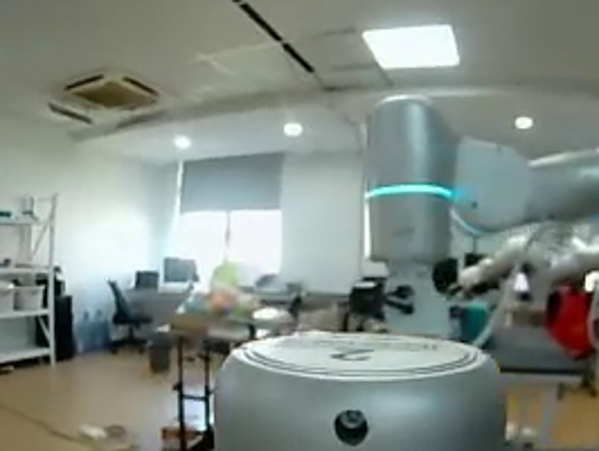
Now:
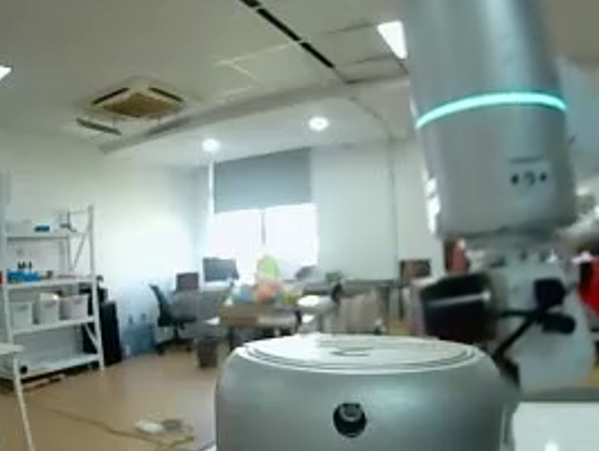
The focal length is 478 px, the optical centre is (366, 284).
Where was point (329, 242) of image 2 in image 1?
[293, 251]
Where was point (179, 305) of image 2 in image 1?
[136, 304]
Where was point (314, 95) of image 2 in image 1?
[291, 99]
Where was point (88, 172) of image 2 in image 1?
[56, 159]
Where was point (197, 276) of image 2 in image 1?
[156, 275]
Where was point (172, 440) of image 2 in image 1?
[114, 448]
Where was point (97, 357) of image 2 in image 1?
[49, 351]
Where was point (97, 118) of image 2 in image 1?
[69, 104]
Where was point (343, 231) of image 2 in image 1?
[308, 240]
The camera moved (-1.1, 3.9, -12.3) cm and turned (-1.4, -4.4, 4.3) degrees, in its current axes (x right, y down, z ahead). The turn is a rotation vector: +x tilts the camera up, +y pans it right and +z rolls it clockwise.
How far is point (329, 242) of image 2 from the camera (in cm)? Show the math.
Match in image 1: (293, 251)
Lens distortion: small
Corrected for the turn = (293, 251) rotated by (1.4, 4.4, -4.3) degrees = (327, 244)
Disparity in x = 327 − 329 = -2 px, too small to triangulate
Depth ≈ 530.1 cm
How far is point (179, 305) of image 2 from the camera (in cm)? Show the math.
Match in image 1: (136, 304)
Lens distortion: too large to triangulate
Depth ≈ 535.5 cm
